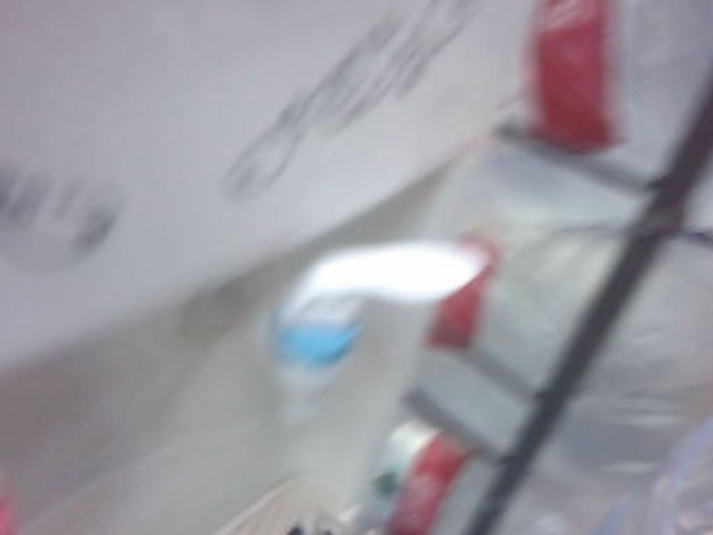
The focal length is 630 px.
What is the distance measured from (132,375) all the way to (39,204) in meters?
0.12

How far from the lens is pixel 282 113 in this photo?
0.422 feet

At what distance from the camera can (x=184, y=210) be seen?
0.12 m

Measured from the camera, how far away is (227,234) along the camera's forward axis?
0.441ft

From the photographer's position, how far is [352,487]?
33.8 centimetres

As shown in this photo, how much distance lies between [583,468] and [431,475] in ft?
0.67

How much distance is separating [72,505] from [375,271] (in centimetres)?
13.9

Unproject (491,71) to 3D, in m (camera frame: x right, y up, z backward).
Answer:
(0.039, 0.057, -0.186)

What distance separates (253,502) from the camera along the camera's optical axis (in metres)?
0.33

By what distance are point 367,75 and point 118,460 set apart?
163 millimetres

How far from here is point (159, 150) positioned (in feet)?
0.37

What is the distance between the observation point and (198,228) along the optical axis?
0.418 ft

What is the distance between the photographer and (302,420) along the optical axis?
1.046 ft

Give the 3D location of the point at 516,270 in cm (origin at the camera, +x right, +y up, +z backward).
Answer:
(13.2, -0.2, -51.7)

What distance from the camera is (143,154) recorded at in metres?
0.11

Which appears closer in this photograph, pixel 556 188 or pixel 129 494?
pixel 129 494

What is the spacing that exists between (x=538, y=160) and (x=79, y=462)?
35.3 cm

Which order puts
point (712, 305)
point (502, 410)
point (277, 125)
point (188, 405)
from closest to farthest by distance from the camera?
point (277, 125) < point (188, 405) < point (712, 305) < point (502, 410)

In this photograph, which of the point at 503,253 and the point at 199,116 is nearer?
the point at 199,116

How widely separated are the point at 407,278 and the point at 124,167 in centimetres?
8.4

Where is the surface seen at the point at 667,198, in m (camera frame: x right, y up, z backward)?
(0.175, 0.039, -0.356)

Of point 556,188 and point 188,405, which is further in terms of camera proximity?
point 556,188

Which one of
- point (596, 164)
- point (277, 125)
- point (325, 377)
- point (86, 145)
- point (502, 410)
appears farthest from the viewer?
point (502, 410)
